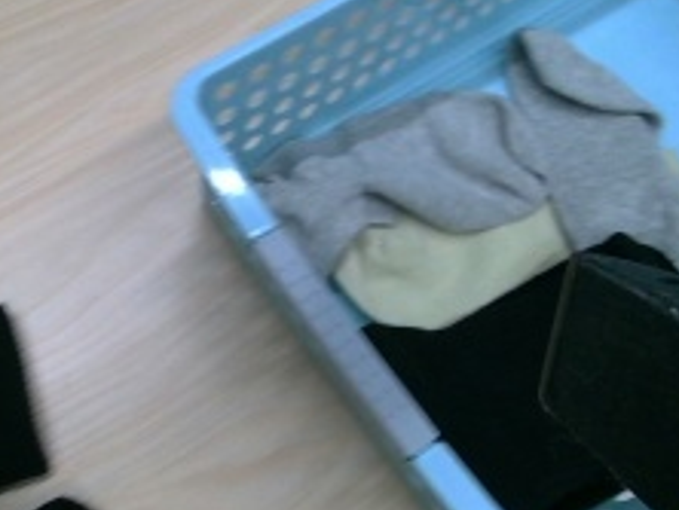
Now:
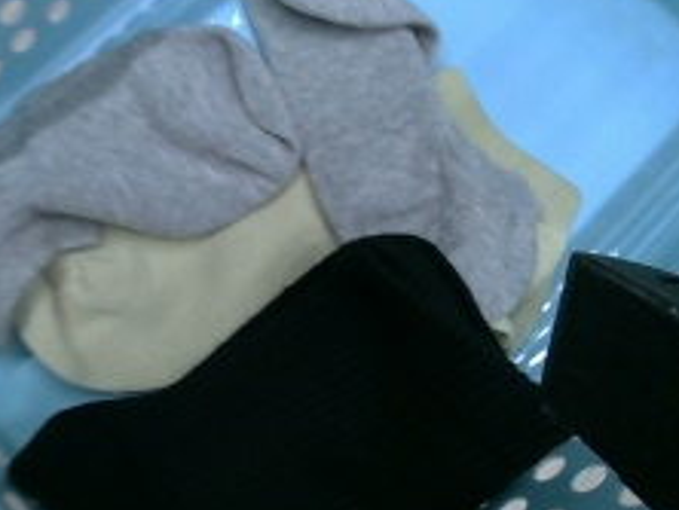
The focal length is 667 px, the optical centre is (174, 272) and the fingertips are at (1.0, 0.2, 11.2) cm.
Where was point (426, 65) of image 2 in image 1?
[654, 141]
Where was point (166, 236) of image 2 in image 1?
[445, 228]
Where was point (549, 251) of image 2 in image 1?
out of view
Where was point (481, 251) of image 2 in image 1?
out of view
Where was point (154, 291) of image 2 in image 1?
[430, 266]
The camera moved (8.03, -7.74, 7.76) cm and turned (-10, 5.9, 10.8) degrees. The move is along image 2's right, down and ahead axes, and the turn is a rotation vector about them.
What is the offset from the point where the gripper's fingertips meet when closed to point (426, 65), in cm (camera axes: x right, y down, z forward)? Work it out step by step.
Match in image 1: (654, 141)
Lens distortion: small
Corrected for the turn = (654, 141) rotated by (10, -5.9, -10.8) degrees = (539, -55)
Disparity in y = -55 − 65 = -120 px
Pixels from centre = -55 − 272 = -327 px
Depth = (focal length × move down − pixels from centre × move ahead) ÷ disparity = (667 × (-7.74) − (-327) × 7.76) ÷ (-120) = (-5162.58 − (-2537.52)) ÷ (-120) = -2625.06 ÷ (-120) = 21.9 cm
Right of the camera = (x − centre x) × depth ÷ focal length = (426 − 174) × 21.9 ÷ 667 = 8.3 cm
Down from the camera = (y − centre y) × depth ÷ focal length = (65 − 272) × 21.9 ÷ 667 = -6.8 cm
From the fingertips = (right, down, depth) − fingertips = (8.3, -6.8, 21.9) − (1.0, 0.2, 11.2) = (7.3, -7.0, 10.7) cm
Between the fingers? no
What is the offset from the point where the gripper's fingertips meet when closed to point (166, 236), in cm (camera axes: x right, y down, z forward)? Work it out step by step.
Match in image 1: (445, 228)
Lens distortion: small
Corrected for the turn = (445, 228) rotated by (10, -5.9, -10.8) degrees = (352, 69)
Disparity in x = 352 − 166 = 186 px
Pixels from centre = 352 − 174 = 178 px
Depth = (focal length × move right − pixels from centre × move ahead) ÷ disparity = (667 × 8.03 − 178 × 7.76) ÷ 186 = (5356.01 − 1381.28) ÷ 186 = 3974.73 ÷ 186 = 21.4 cm
Right of the camera = (x − centre x) × depth ÷ focal length = (166 − 174) × 21.4 ÷ 667 = -0.3 cm
Down from the camera = (y − centre y) × depth ÷ focal length = (236 − 272) × 21.4 ÷ 667 = -1.2 cm
From the fingertips = (right, down, depth) − fingertips = (-0.3, -1.2, 21.4) − (1.0, 0.2, 11.2) = (-1.3, -1.4, 10.2) cm
Between the fingers? no
